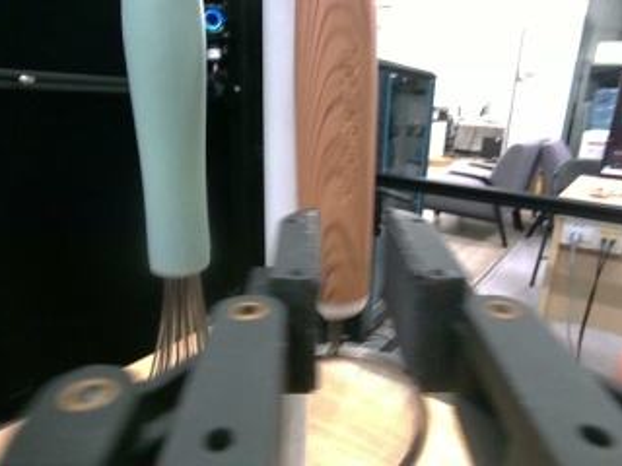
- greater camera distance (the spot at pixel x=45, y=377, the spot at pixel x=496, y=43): The spot at pixel x=496, y=43.
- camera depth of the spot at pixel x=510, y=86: 4.2 metres.
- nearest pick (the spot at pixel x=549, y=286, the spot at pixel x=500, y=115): The spot at pixel x=549, y=286.
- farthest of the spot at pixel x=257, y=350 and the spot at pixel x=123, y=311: The spot at pixel x=123, y=311.
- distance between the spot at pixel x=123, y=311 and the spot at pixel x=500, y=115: 4.2 metres.
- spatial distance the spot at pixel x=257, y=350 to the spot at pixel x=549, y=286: 1.6 metres.
